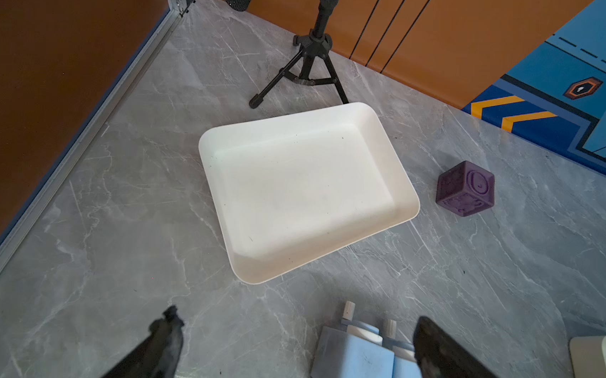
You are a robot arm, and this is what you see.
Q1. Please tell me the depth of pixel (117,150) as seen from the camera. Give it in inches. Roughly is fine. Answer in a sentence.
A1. Pixel (117,150) lies at roughly 12 inches from the camera.

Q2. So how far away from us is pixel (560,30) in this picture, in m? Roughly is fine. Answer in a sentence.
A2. The z-distance from the camera to pixel (560,30) is 0.40 metres.

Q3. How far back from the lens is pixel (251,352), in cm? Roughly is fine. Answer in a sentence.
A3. The camera is separated from pixel (251,352) by 26 centimetres.

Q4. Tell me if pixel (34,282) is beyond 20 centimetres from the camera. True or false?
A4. True.

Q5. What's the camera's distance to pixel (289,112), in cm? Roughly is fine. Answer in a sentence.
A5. Looking through the camera, pixel (289,112) is about 40 centimetres away.

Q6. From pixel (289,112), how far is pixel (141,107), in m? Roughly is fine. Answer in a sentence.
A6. The estimated distance from pixel (141,107) to pixel (289,112) is 0.21 metres.

